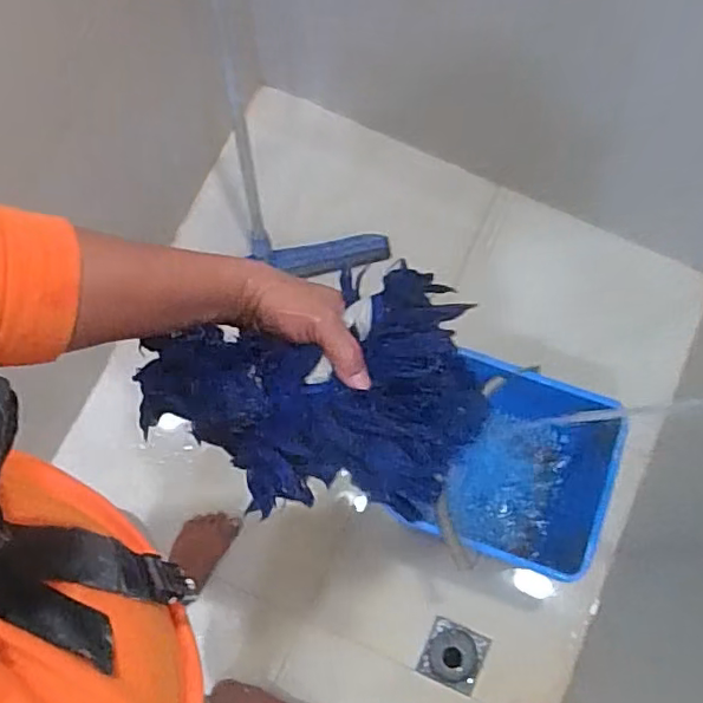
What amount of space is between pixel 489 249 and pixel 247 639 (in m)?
0.946

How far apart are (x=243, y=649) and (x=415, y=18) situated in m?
1.222

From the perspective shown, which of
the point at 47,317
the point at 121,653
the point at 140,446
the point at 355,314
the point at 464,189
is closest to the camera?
the point at 121,653

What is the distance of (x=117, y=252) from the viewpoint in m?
0.471

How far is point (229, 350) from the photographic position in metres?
0.524

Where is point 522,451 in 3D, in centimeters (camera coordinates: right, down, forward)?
(31.9, 18.8, 124.4)

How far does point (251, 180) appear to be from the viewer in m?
1.525

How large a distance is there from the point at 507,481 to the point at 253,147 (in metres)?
0.886

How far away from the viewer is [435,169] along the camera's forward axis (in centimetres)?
152.4

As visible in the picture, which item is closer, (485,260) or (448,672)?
(448,672)

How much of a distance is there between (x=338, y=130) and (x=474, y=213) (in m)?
0.343

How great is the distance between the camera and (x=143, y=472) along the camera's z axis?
4.434ft

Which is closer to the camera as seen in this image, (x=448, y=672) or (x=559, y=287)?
(x=448, y=672)

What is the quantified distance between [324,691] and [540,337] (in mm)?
847

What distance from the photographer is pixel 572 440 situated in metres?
1.213

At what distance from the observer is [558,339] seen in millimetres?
1448

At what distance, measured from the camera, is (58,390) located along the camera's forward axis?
4.569 feet

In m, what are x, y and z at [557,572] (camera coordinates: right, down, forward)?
(0.323, 0.346, 1.026)

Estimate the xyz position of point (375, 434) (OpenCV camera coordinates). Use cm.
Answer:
(1.8, 6.5, 52.3)

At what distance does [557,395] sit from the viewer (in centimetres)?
110.0

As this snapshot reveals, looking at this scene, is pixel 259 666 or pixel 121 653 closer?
pixel 121 653

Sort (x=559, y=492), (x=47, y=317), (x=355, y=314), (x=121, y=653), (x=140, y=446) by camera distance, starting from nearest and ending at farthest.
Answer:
(x=121, y=653) → (x=47, y=317) → (x=355, y=314) → (x=559, y=492) → (x=140, y=446)

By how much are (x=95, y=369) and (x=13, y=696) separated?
121.4 centimetres
